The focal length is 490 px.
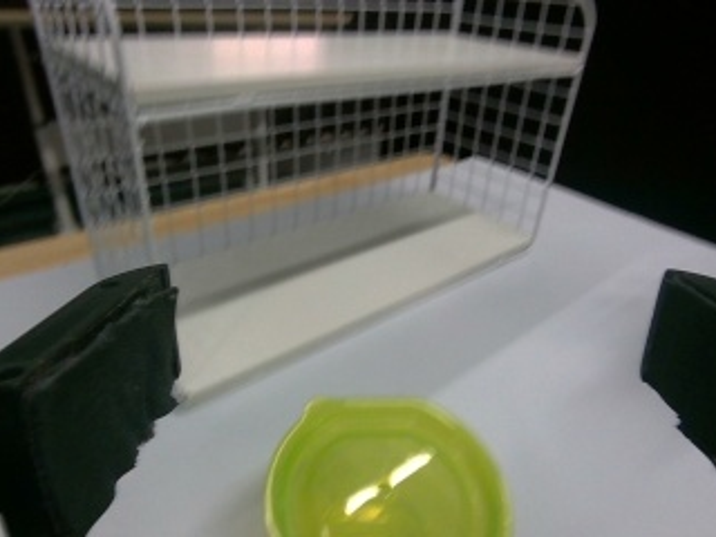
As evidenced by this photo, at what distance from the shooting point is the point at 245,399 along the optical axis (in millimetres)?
325

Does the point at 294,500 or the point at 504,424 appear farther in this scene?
the point at 504,424

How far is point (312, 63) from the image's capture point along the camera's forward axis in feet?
1.099

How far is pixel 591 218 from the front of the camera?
61.6 cm

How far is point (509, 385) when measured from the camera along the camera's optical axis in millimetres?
352

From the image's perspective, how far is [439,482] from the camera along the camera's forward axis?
215 mm

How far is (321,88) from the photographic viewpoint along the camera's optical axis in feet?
1.020

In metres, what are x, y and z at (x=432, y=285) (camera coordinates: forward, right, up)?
(0.435, 0.067, -0.015)

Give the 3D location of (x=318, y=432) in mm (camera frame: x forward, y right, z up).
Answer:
(231, -18, -78)

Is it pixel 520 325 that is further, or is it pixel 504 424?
pixel 520 325

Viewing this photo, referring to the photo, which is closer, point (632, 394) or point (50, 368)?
point (50, 368)

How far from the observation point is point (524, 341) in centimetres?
39.6

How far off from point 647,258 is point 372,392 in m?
0.380

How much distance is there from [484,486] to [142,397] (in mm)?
178

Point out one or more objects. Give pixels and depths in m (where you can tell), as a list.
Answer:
- lime-green lid (390, 475): 0.218 m
- white two-tier wire rack (316, 157)

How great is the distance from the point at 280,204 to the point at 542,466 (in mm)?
379

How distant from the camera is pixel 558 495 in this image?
0.279m

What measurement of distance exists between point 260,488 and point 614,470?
21.3 centimetres
